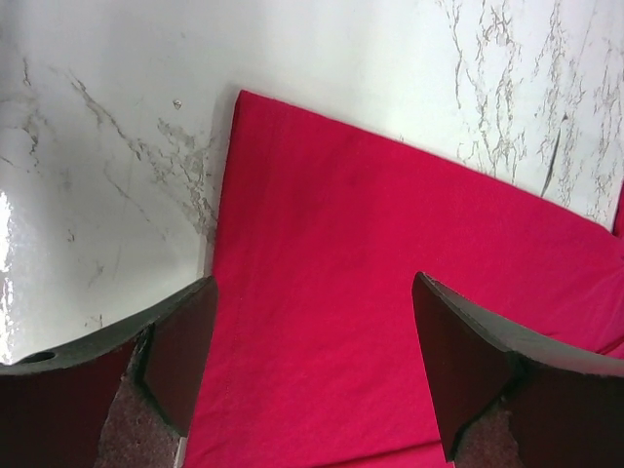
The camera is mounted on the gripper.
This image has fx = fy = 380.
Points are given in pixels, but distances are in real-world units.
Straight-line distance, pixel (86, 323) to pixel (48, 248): 33 mm.
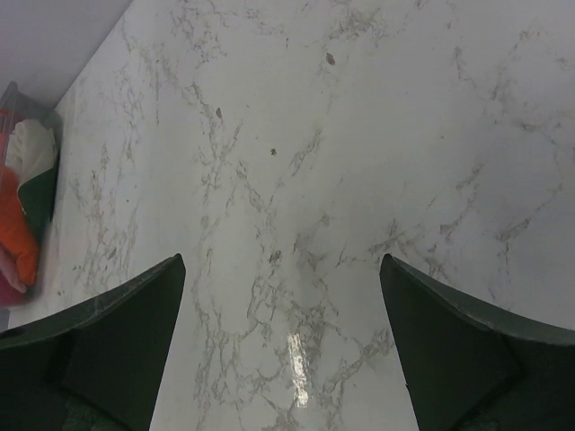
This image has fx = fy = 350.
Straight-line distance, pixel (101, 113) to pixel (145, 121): 167 mm.
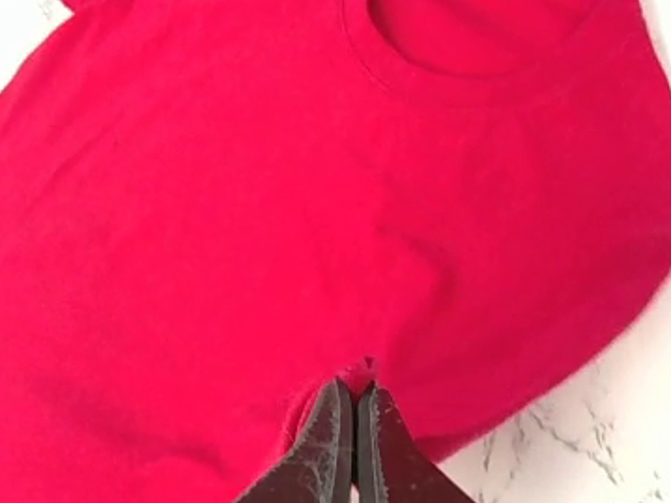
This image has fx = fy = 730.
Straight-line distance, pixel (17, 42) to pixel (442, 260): 420 mm.
